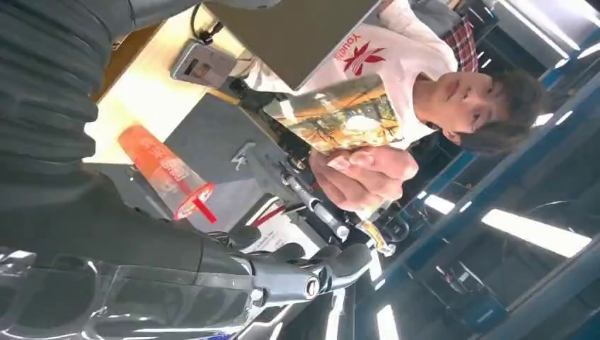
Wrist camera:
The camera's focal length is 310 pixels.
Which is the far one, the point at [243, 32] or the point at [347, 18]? point at [243, 32]
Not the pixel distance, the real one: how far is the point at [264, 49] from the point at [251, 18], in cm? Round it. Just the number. 6
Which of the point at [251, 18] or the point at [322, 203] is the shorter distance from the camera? point at [251, 18]
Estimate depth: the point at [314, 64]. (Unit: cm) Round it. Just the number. 34
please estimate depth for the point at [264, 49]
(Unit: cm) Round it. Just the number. 37
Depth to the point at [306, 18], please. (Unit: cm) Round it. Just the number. 35
